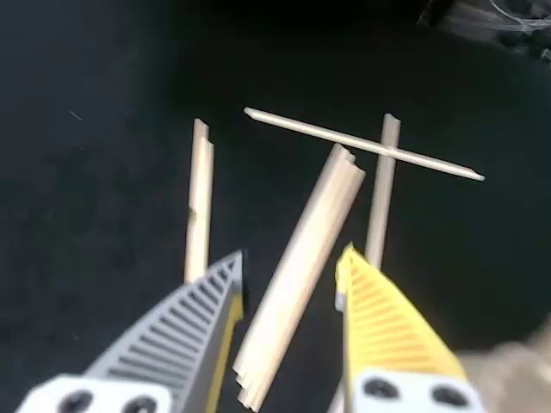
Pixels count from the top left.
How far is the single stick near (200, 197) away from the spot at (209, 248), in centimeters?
4.2 cm
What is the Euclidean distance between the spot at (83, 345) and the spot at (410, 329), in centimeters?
24.0 cm
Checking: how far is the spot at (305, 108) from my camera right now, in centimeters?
34.9 cm
